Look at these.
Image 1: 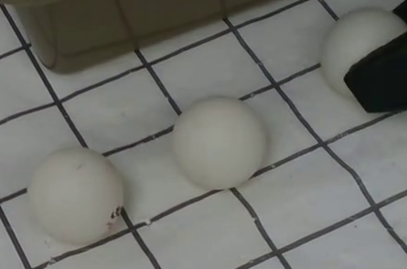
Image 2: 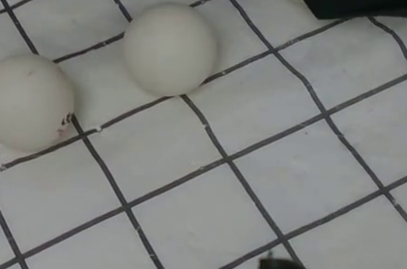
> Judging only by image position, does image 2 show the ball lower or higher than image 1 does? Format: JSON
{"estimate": "higher"}
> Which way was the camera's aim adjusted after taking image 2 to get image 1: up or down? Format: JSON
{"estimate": "up"}
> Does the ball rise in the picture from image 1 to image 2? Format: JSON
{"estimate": "yes"}
